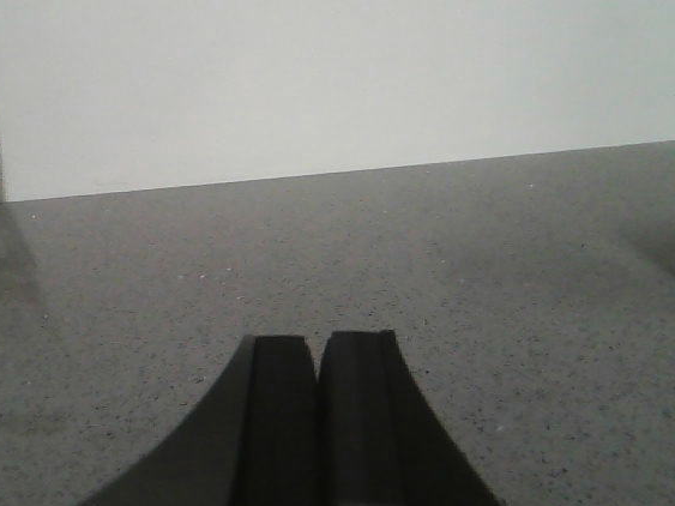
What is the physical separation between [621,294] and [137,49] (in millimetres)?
536

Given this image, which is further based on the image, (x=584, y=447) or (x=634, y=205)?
(x=634, y=205)

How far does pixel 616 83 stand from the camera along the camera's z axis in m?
0.69

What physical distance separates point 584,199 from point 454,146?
19.0 cm

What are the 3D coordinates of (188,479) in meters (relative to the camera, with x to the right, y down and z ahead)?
(-0.017, 0.026, 0.071)

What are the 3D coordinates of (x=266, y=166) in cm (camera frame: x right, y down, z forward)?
(-8.5, -10.4, 70.3)

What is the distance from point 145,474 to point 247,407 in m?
0.02

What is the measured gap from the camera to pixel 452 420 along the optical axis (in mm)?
291

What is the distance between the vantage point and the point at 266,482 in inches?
3.00

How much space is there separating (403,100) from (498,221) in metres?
0.23

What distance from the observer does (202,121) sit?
0.68m

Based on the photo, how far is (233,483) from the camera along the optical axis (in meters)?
0.07

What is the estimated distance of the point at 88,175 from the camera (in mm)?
693

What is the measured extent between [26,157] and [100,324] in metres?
0.38

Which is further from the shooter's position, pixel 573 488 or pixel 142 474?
pixel 573 488

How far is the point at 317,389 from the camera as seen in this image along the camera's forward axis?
0.10m

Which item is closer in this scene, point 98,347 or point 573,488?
point 573,488

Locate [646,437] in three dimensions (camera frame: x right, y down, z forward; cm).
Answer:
(13.7, 8.2, 27.6)

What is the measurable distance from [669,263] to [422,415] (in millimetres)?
406

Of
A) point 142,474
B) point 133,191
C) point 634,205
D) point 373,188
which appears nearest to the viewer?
point 142,474

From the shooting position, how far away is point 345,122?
0.69 metres

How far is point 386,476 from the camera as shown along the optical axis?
0.249 feet

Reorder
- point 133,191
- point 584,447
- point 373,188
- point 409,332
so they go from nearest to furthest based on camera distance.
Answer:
point 584,447 < point 409,332 < point 373,188 < point 133,191
